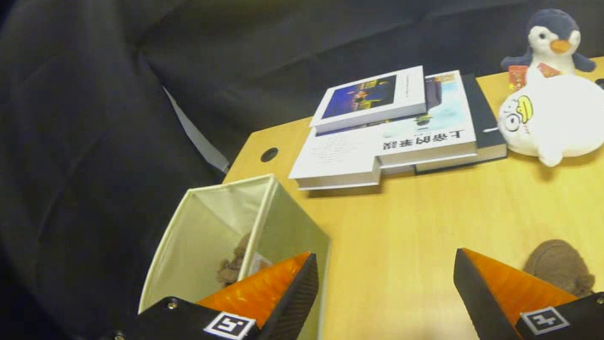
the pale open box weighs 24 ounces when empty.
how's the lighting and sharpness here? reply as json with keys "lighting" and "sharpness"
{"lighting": "bright on the table, dark in the background", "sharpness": "a bit soft"}

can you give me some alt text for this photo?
a gripper with orange pads hovers over a wooden table holding a stack of books, a pale open box and some plush toys.

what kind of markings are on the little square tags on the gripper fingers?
black and white blocky patterns

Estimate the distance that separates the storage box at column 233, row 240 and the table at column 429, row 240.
335 mm

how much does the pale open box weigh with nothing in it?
it weighs 24 ounces when empty.

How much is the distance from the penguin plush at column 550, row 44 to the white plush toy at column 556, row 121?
165 mm

